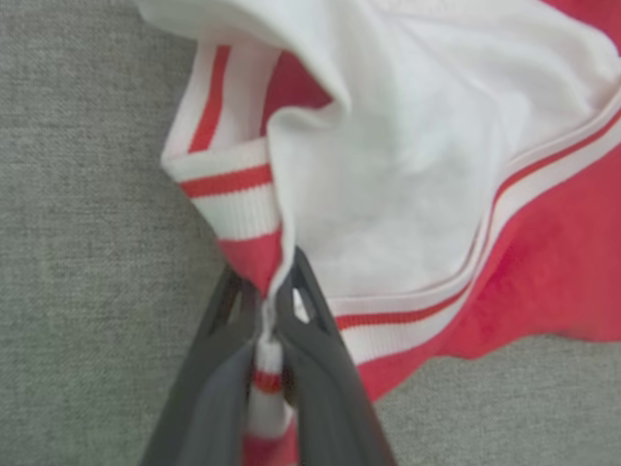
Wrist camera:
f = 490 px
> Which sits further from the lens, the point at <78, 136> or the point at <463, 311>?
A. the point at <463, 311>
B. the point at <78, 136>
A
> Estimate depth: the white sleeve seen at <429, 113>.
A. 0.094 metres
B. 0.050 metres
A
> Estimate the distance from the camera to the point at <443, 83>.
A. 0.050 metres
B. 0.096 metres
B
> The point at <390, 397> or the point at <35, 208>: which one is farther away from the camera?
A. the point at <390, 397>
B. the point at <35, 208>
A
> How far does the point at <78, 136> sit from the white sleeve seen at <429, 113>?
A. 0.162 metres
B. 0.324 metres
C. 0.081 metres
C
> What distance separates the point at <186, 273> from the camera?
A. 0.123 metres
B. 0.086 metres
A
